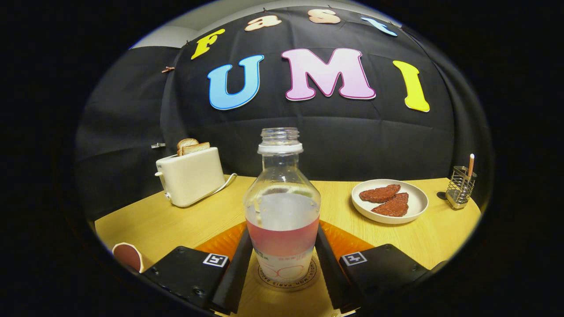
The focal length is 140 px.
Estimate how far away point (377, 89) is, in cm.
36.3
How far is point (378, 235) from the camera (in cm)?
15.5
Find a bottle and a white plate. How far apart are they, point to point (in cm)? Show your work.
Bottle: pixel (283, 197), depth ≈ 8.8 cm
White plate: pixel (380, 218), depth ≈ 17.5 cm
Offset across the image ≈ 16.7 cm
Depth offset = 17.5 - 8.8 = 8.7 cm
Straight-line distance = sqrt(offset across the image^2 + depth offset^2) = sqrt(16.7^2 + 8.7^2) = 18.8 cm
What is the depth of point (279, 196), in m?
0.09
